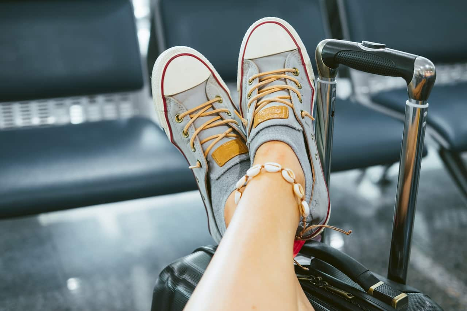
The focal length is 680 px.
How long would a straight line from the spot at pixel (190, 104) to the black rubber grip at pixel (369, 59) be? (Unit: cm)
Close to 35.2 cm.
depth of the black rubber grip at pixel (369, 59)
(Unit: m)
Estimated at 0.910 m.
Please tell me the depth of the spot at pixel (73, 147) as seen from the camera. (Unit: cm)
The camera is 131.7 cm from the spot at pixel (73, 147).
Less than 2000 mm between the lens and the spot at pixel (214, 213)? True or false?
True
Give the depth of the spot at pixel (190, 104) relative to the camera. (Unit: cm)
114.9 cm from the camera.
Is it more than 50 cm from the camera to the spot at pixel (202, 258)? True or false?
True
